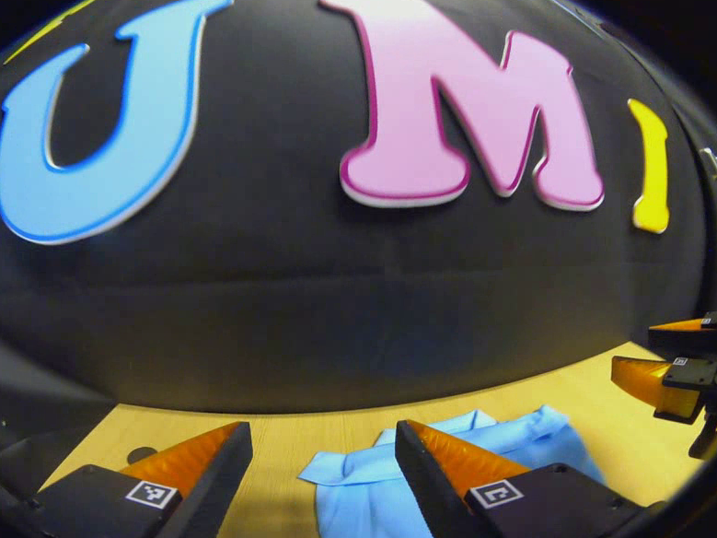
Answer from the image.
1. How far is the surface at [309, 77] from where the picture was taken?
19.6cm or so.
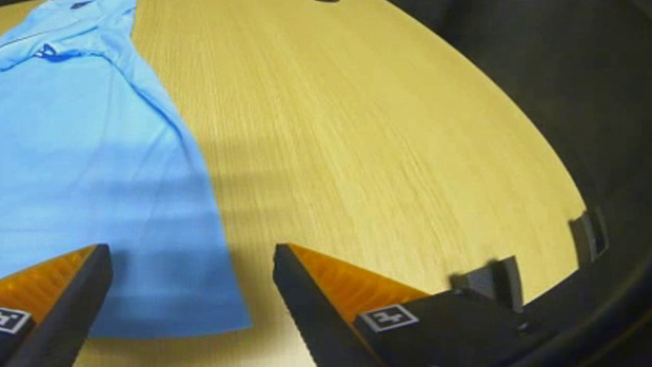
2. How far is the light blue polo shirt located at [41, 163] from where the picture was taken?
18.3cm or so.
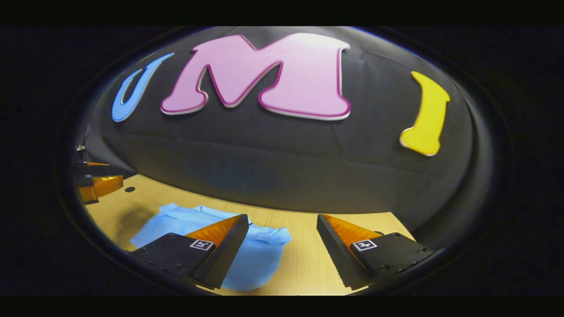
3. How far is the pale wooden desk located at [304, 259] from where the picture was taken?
22.9cm or so.
